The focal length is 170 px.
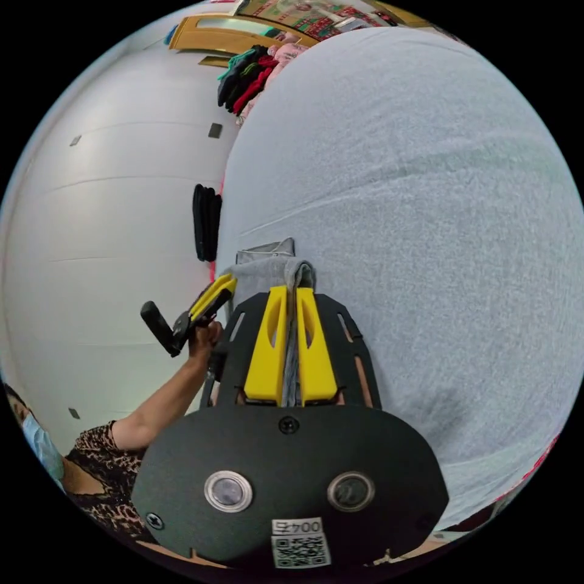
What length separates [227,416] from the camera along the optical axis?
4.6cm

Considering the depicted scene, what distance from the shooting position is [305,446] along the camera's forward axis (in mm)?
39

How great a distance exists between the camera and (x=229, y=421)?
0.146 ft

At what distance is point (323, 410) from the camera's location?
49 mm

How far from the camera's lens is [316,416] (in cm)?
4.7

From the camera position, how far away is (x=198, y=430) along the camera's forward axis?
40 millimetres

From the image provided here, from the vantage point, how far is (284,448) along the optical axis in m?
0.039

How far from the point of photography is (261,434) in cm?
4.2

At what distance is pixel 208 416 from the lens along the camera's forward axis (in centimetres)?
4.5
